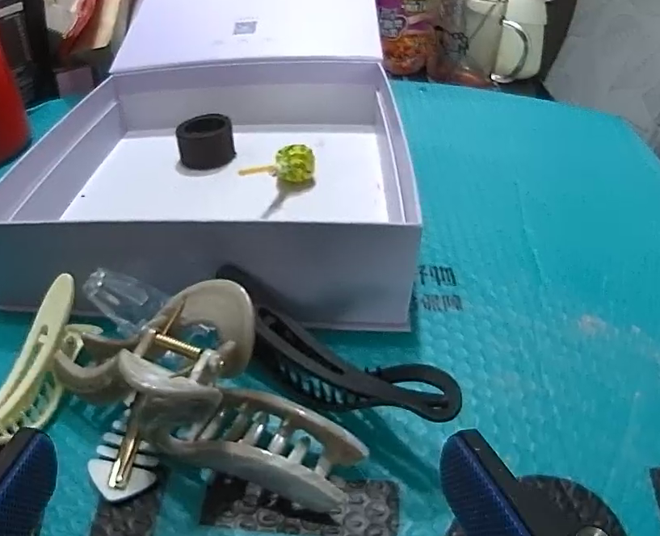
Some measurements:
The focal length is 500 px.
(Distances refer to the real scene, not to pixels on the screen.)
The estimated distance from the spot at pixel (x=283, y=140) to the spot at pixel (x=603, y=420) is 28.8 cm.
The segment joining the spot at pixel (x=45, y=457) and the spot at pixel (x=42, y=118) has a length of 44.7 cm.
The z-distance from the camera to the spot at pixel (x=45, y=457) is 9.4 cm.
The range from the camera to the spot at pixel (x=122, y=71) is 36.3 cm.
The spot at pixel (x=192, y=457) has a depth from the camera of 15.9 cm.
